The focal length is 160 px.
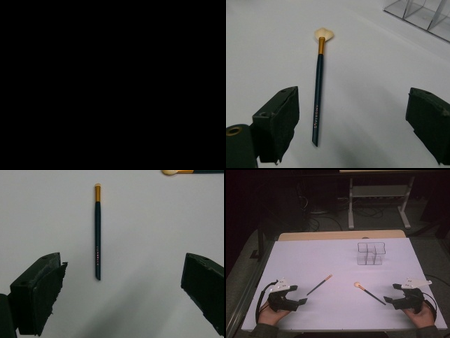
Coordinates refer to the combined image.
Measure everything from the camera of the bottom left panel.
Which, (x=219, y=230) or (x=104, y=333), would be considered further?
(x=219, y=230)

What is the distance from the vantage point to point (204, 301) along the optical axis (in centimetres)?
8.1

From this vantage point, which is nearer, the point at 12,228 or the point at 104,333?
the point at 104,333

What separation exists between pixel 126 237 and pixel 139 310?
0.271ft

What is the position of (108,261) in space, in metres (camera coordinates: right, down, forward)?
(-0.003, 0.008, 0.172)

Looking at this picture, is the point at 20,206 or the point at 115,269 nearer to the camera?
the point at 115,269

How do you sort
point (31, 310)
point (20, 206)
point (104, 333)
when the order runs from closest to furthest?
point (31, 310) → point (104, 333) → point (20, 206)

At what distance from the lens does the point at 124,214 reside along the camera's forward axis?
0.21 meters

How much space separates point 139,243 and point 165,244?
3.2 centimetres

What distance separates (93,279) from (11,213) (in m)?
0.14

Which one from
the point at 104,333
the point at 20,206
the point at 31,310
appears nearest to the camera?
the point at 31,310

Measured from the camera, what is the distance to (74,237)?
18.5cm

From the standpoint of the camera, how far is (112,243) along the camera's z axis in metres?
0.18

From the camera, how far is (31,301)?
0.06m

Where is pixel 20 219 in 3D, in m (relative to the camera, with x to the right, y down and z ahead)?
(-0.112, -0.043, 0.193)

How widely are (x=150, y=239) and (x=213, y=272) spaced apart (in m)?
0.12

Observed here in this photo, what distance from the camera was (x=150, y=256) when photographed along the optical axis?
0.18 meters

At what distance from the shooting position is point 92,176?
0.835 feet

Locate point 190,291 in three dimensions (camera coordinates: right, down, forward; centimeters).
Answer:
(4.4, 2.1, 9.1)

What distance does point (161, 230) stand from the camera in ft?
0.67

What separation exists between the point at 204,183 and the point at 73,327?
290 millimetres

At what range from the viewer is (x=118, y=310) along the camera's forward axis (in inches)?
5.72

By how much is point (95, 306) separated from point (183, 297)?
0.09m
